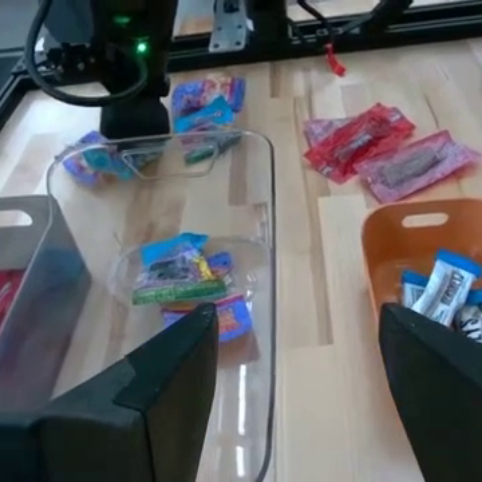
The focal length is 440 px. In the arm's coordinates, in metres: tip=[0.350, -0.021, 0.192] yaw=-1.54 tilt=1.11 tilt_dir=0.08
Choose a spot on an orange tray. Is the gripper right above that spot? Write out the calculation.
Orange tray: pixel (463, 226)
Spot straight below the gripper: below the image
Error right in the image: about 0.126 m
Error up in the image: about 0.172 m
Image right, in the arm's axes = (cos(yaw), sin(yaw)) = (cos(-1.54), sin(-1.54)) = (0.031, -1.000)
Image up, in the arm's axes = (-sin(yaw), cos(yaw)) = (1.000, 0.031)
Move = error right * image right + error up * image up = 0.126 * (0.031, -1.000) + 0.172 * (1.000, 0.031) = (0.176, -0.121) m
Target = tip + move = (0.350, -0.021) + (0.176, -0.121) = (0.526, -0.142) m
Length of the move = sqrt(0.176^2 + (-0.121)^2) = 0.214 m
Lined up (within 0.02 m)? 0.214 >= 0.02, so no
